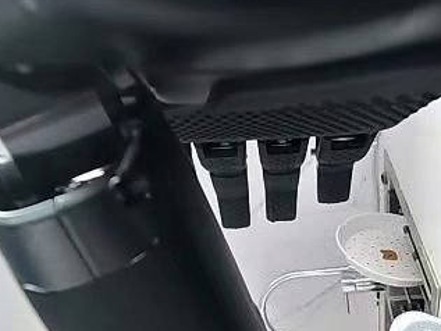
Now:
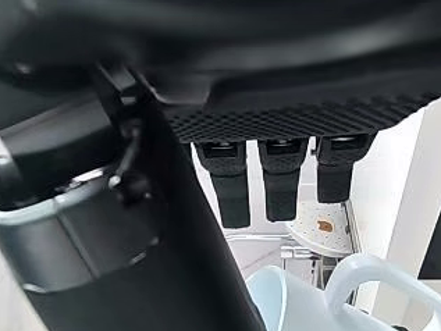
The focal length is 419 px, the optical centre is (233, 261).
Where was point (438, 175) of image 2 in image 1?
out of view
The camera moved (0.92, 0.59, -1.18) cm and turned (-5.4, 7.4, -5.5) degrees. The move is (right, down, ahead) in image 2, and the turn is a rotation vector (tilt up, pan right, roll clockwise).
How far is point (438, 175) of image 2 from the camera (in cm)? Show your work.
In image 1: out of view, so can't triangulate
Estimated depth ≈ 36.3 cm
